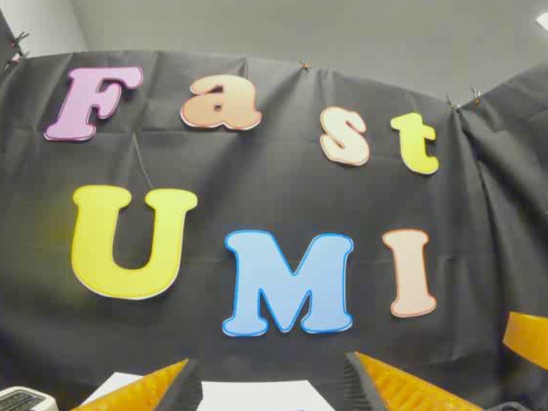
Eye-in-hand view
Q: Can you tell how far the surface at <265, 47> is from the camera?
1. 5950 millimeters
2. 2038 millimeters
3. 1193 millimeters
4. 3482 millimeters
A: 2.
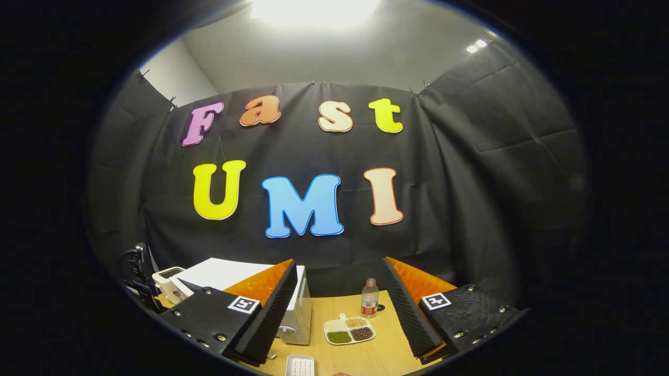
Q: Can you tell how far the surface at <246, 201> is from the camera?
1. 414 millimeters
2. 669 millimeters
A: 2.
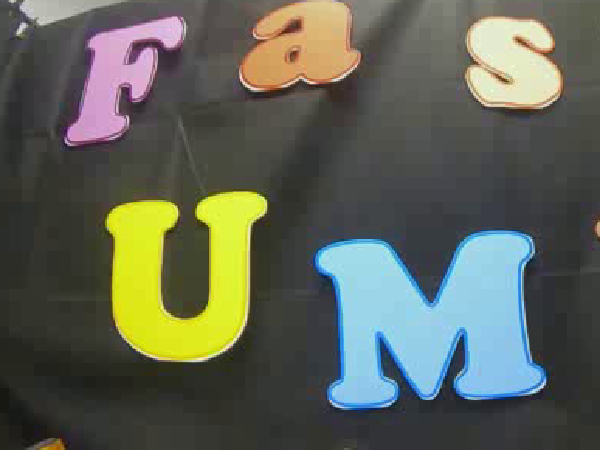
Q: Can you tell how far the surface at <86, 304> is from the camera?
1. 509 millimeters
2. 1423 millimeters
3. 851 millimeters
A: 3.
